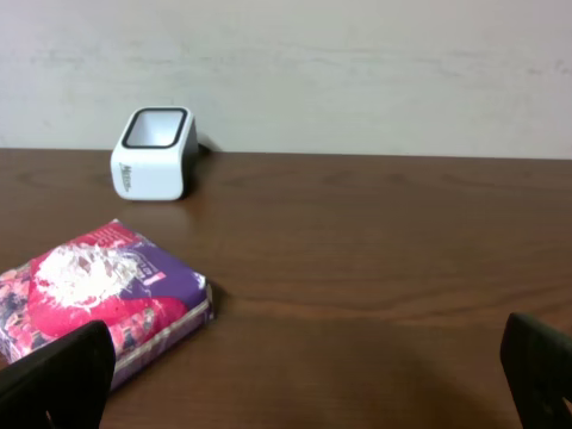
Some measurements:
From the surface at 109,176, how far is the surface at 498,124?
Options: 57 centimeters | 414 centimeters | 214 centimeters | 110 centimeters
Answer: 57 centimeters
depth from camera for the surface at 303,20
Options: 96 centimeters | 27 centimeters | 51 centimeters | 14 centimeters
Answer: 51 centimeters
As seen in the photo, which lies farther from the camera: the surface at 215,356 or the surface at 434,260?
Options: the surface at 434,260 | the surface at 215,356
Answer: the surface at 434,260
